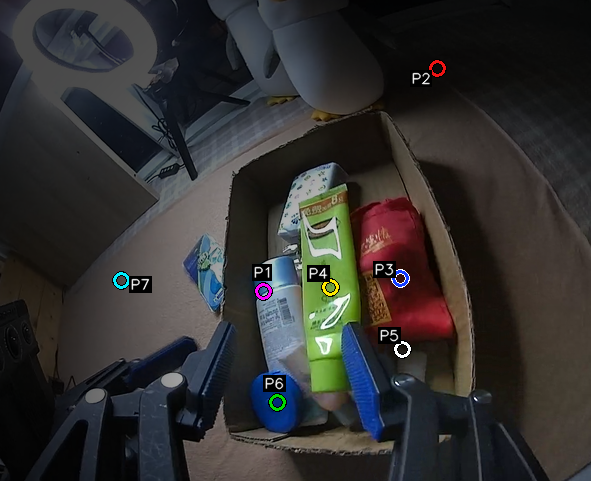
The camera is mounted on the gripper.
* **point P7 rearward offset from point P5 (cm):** 26
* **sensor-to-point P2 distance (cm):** 30
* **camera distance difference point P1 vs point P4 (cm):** 6
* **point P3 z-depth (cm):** 17
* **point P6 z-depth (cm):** 17
